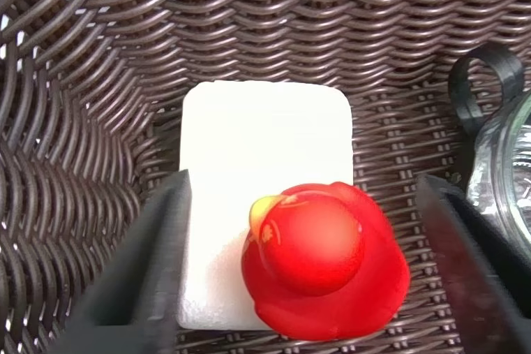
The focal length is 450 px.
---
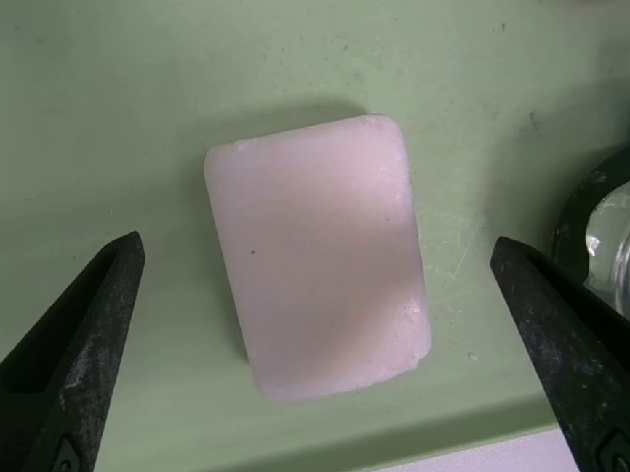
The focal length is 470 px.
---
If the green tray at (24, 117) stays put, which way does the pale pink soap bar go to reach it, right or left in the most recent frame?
left
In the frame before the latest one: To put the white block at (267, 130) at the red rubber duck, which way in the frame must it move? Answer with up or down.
down
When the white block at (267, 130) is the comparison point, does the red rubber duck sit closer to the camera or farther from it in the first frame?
closer
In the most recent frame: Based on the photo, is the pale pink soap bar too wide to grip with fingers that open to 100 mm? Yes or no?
no
